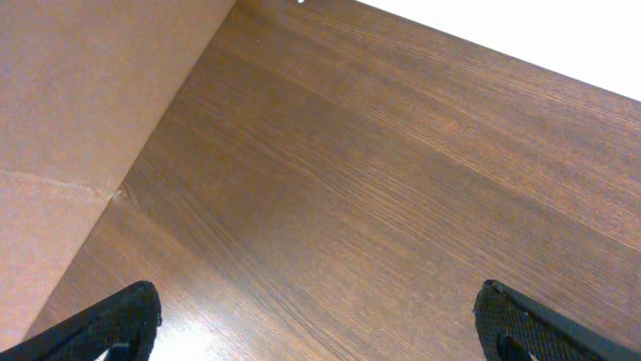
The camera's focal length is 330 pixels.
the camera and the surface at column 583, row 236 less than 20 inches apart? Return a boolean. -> True
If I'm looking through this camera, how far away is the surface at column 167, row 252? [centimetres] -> About 46.5 centimetres
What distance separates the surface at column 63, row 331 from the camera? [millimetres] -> About 64 millimetres
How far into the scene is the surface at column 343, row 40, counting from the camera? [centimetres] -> About 46.2 centimetres
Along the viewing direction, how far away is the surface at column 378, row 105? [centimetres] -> About 42.8 centimetres
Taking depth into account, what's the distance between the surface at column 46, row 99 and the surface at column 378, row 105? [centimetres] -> About 39.8 centimetres
